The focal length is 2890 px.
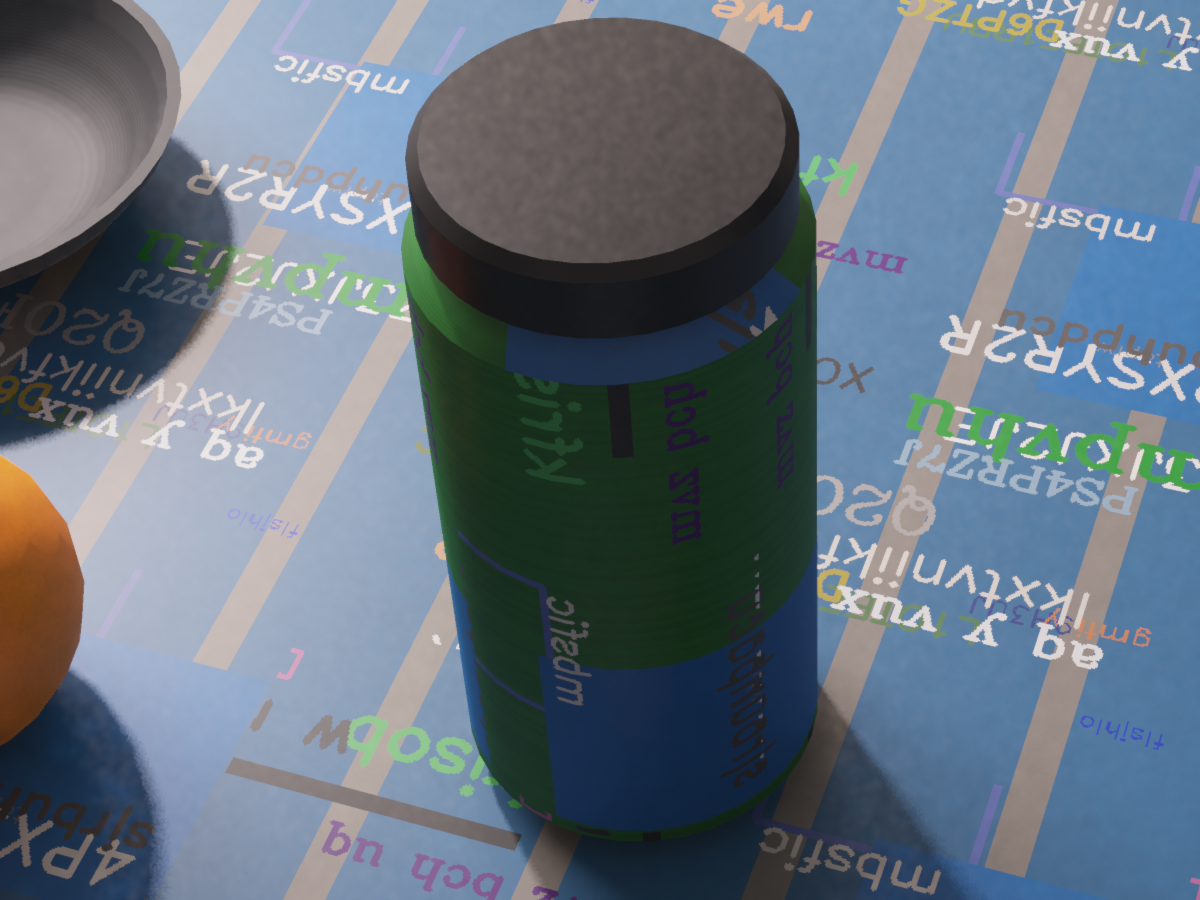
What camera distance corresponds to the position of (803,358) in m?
0.439

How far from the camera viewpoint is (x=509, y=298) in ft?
1.350

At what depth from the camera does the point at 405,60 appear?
2.152 feet

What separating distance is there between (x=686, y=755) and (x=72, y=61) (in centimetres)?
25.1

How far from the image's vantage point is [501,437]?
432mm

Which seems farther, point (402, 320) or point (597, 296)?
point (402, 320)

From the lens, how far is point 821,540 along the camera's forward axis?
552mm

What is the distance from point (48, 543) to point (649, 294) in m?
0.150

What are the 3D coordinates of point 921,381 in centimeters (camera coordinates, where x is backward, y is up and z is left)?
(-57.9, 1.4, -6.4)

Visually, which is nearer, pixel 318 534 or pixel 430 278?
pixel 430 278

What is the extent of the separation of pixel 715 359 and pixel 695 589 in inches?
1.95

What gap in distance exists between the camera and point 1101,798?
0.509m

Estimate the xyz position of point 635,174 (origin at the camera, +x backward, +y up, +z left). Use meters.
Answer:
(-0.416, 0.040, -0.005)

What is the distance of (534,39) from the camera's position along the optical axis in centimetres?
43.8

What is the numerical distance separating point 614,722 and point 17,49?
25.9cm

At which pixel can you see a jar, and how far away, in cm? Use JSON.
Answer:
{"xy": [622, 418], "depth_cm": 42.1}

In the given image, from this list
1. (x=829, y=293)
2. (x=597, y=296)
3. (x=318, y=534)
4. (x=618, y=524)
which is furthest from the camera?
(x=829, y=293)

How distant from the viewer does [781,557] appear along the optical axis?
463mm
